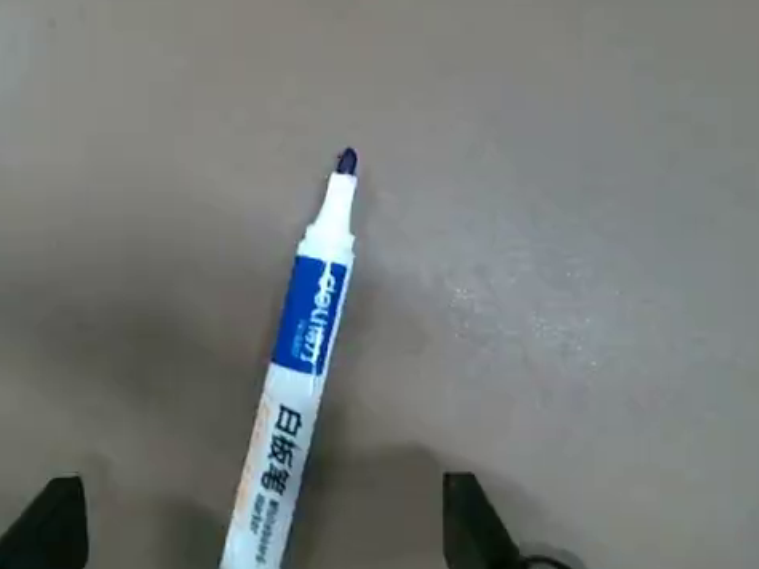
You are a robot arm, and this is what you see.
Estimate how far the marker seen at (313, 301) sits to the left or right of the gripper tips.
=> Right by 11 millimetres
